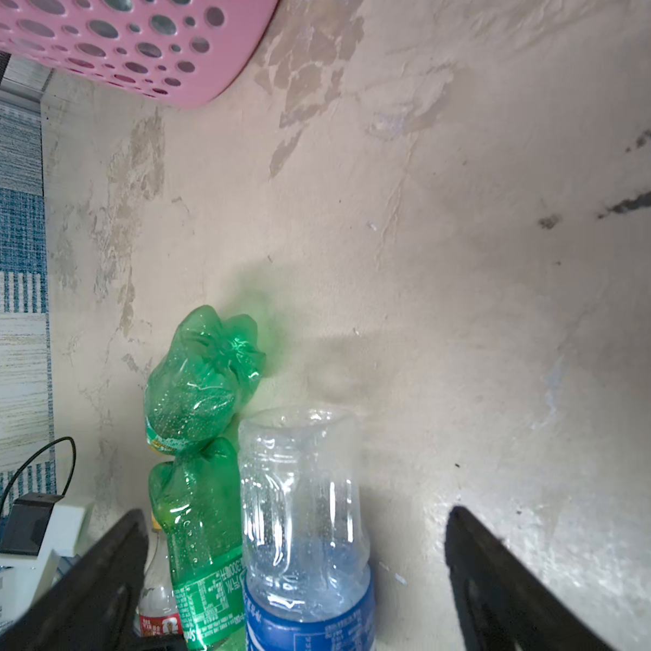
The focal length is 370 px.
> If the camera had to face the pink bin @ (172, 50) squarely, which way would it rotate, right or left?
left
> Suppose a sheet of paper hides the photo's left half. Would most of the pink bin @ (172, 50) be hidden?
yes
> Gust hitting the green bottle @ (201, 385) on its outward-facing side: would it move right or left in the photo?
right
